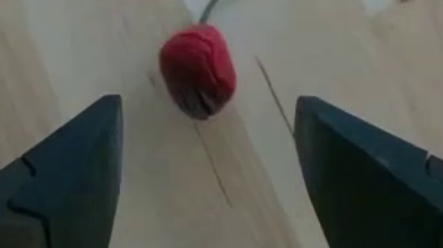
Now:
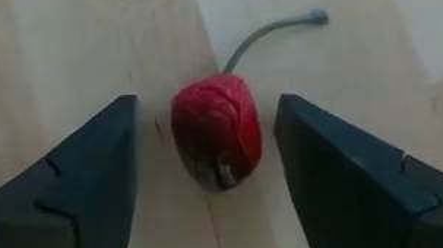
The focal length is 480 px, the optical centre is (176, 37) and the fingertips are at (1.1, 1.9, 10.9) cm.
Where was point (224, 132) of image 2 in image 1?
[203, 68]
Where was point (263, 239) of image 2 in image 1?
[244, 147]
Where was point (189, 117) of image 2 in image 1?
[174, 62]
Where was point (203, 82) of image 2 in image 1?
[183, 31]
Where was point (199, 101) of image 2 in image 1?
[180, 46]
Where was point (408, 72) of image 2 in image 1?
[351, 9]
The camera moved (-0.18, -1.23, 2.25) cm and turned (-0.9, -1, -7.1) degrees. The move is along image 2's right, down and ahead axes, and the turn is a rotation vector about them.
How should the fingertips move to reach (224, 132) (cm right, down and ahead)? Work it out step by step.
In image 1: (203, 68)
Lens distortion: small
Corrected for the turn = (203, 68) rotated by (0.9, 1, 7.1) degrees = (208, 64)
Shift in y = 64 - 132 = -68 px
Pixels from centre = 64 - 37 = 27 px
Depth = (focal length * move down - pixels from centre * move ahead) / shift = (480 * (-1.23) - 27 * 2.25) / (-68) = (-590.4 - 60.75) / (-68) = -651.15 / (-68) = 9.6 cm
Right of the camera = (x - centre x) * depth / focal length = (224 - 176) * 9.6 / 480 = 1.0 cm
Down from the camera = (y - centre y) * depth / focal length = (132 - 37) * 9.6 / 480 = 1.9 cm
Offset = (right, down, depth) - fingertips = (1.0, 1.9, 9.6) - (1.1, 1.9, 10.9) = (-0.1, 0.0, -1.3) cm
Would the fingertips close on that exact spot? yes
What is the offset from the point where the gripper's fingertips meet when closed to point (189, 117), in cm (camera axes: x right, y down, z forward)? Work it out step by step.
In image 1: (174, 62)
Lens distortion: small
Corrected for the turn = (174, 62) rotated by (0.9, 1, 7.1) degrees = (180, 55)
Shift in y = 55 - 117 = -62 px
Pixels from centre = 55 - 37 = 18 px
Depth = (focal length * move down - pixels from centre * move ahead) / shift = (480 * (-1.23) - 18 * 2.25) / (-62) = (-590.4 - 40.5) / (-62) = -630.9 / (-62) = 10.2 cm
Right of the camera = (x - centre x) * depth / focal length = (189 - 176) * 10.2 / 480 = 0.3 cm
Down from the camera = (y - centre y) * depth / focal length = (117 - 37) * 10.2 / 480 = 1.7 cm
Offset = (right, down, depth) - fingertips = (0.3, 1.7, 10.2) - (1.1, 1.9, 10.9) = (-0.8, -0.2, -0.7) cm
Would the fingertips close on that exact spot? yes
